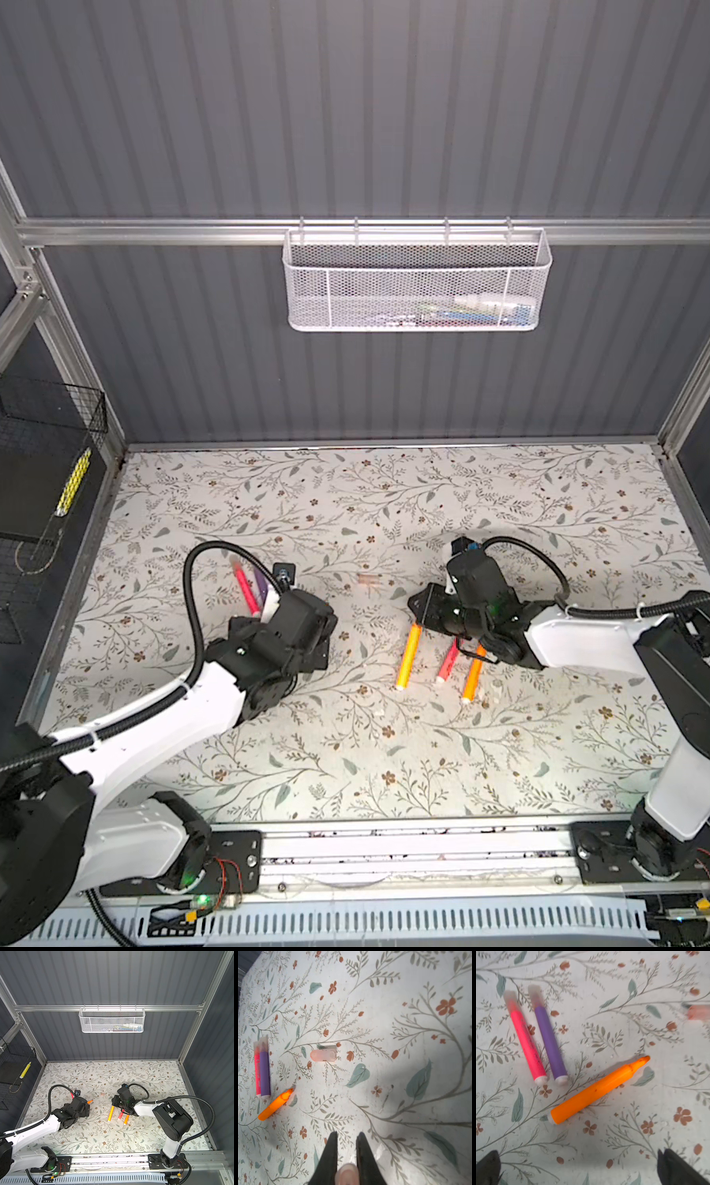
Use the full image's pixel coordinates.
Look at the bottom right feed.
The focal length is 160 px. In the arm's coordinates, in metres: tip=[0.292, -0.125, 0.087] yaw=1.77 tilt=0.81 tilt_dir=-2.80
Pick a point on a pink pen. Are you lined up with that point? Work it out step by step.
Pink pen: pixel (526, 1040)
Where the gripper would land if it went straight down: (589, 1145)
Error right in the picture ≈ -0.071 m
Error up in the picture ≈ 0.107 m
Picture right, in the arm's axes = (cos(yaw), sin(yaw)) = (cos(1.77), sin(1.77)) = (-0.198, 0.980)
Picture up, in the arm's axes = (-sin(yaw), cos(yaw)) = (-0.980, -0.198)
Move = error right × picture right + error up × picture up = -0.071 × (-0.198, 0.980) + 0.107 × (-0.980, -0.198) = (-0.091, -0.091) m
New position = tip + move = (0.292, -0.125) + (-0.091, -0.091) = (0.201, -0.216) m
Length of the move = √((-0.091)² + (-0.091)²) = 0.129 m
Lined up (within 0.02 m)? 0.129 ≥ 0.02, so no
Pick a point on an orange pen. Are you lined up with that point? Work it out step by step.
Orange pen: pixel (599, 1090)
Where the gripper would land if it went straight down: (589, 1145)
Error right in the picture ≈ 0.012 m
Error up in the picture ≈ 0.050 m
Picture right, in the arm's axes = (cos(yaw), sin(yaw)) = (cos(1.77), sin(1.77)) = (-0.198, 0.980)
Picture up, in the arm's axes = (-sin(yaw), cos(yaw)) = (-0.980, -0.198)
Move = error right × picture right + error up × picture up = 0.012 × (-0.198, 0.980) + 0.050 × (-0.980, -0.198) = (-0.051, 0.002) m
New position = tip + move = (0.292, -0.125) + (-0.051, 0.002) = (0.241, -0.123) m
Length of the move = √((-0.051)² + 0.002²) = 0.051 m
Lined up (within 0.02 m)? 0.051 ≥ 0.02, so no
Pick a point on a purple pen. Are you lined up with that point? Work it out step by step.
Purple pen: pixel (549, 1040)
Where the gripper would land if it went straight down: (589, 1145)
Error right in the picture ≈ -0.044 m
Error up in the picture ≈ 0.107 m
Picture right, in the arm's axes = (cos(yaw), sin(yaw)) = (cos(1.77), sin(1.77)) = (-0.198, 0.980)
Picture up, in the arm's axes = (-sin(yaw), cos(yaw)) = (-0.980, -0.198)
Move = error right × picture right + error up × picture up = -0.044 × (-0.198, 0.980) + 0.107 × (-0.980, -0.198) = (-0.096, -0.064) m
New position = tip + move = (0.292, -0.125) + (-0.096, -0.064) = (0.196, -0.189) m
Length of the move = √((-0.096)² + (-0.064)²) = 0.115 m
Lined up (within 0.02 m)? 0.115 ≥ 0.02, so no
